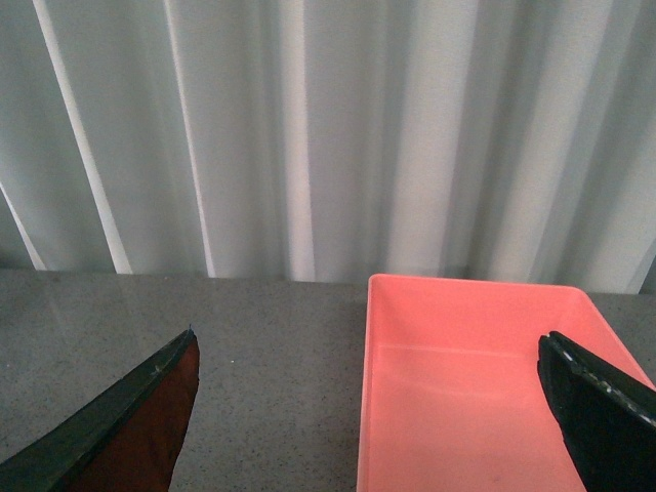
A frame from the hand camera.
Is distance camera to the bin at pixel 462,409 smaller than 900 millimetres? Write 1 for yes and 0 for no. 1
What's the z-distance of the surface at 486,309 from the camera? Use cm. Depth: 48.9 centimetres.
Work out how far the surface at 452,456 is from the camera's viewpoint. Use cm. 39.0 centimetres, roughly.
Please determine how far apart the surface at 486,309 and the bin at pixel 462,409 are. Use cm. 12.2 centimetres
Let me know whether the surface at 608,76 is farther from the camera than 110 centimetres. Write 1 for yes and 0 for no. 0
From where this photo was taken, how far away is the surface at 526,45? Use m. About 0.493 metres from the camera.
